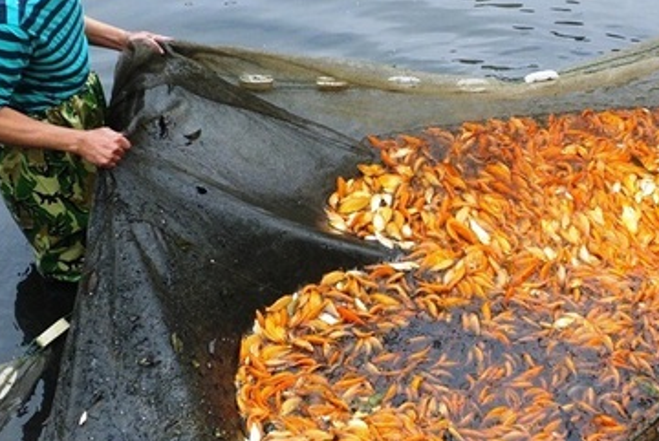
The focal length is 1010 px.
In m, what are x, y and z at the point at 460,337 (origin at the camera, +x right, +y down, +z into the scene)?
(0.53, 0.47, 4.01)

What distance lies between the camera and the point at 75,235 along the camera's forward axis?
4.57m

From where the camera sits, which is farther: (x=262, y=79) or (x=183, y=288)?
(x=262, y=79)

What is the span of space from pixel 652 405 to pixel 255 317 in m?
1.58

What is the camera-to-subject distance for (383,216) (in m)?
4.48

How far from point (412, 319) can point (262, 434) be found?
805 millimetres

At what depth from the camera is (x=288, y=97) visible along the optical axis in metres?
4.58

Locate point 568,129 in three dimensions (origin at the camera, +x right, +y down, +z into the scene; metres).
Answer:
(1.14, -0.44, 4.71)

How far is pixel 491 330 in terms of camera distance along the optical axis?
4002 mm

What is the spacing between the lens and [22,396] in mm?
4223

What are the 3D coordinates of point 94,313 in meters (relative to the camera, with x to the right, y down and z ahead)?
(-0.81, 0.32, 3.57)

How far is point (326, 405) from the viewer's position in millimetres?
3792

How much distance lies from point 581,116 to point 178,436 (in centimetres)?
249

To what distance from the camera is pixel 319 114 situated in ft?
15.2

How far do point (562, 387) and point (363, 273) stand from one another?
1.00 meters

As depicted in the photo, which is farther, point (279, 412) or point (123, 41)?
point (123, 41)

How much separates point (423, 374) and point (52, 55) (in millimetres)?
1938

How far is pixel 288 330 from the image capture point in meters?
4.07

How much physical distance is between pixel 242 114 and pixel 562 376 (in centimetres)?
171

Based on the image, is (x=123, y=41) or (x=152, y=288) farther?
(x=123, y=41)

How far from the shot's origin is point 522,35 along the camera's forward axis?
7019 millimetres
